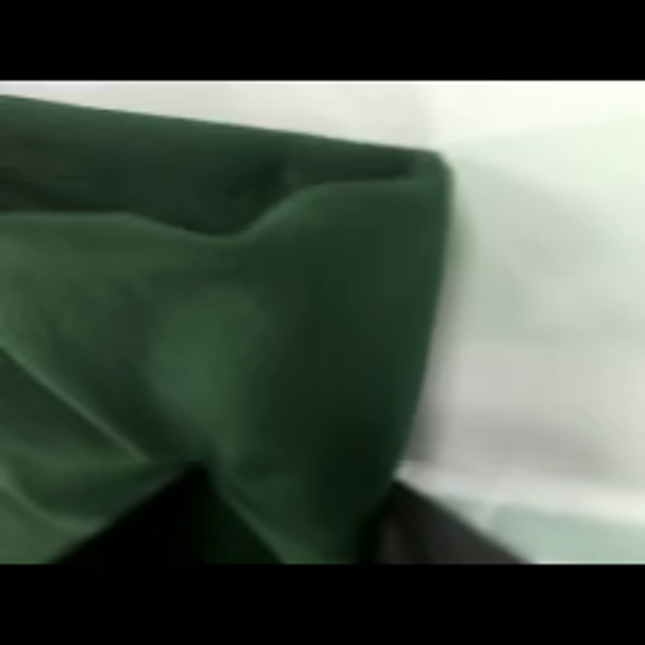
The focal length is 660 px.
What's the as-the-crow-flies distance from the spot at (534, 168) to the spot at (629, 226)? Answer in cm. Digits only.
2

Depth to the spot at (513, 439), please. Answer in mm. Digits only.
152

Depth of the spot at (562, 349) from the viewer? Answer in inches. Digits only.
5

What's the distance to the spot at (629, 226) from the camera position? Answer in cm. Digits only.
12

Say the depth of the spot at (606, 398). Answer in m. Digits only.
0.14

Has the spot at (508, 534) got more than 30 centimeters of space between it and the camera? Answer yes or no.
no

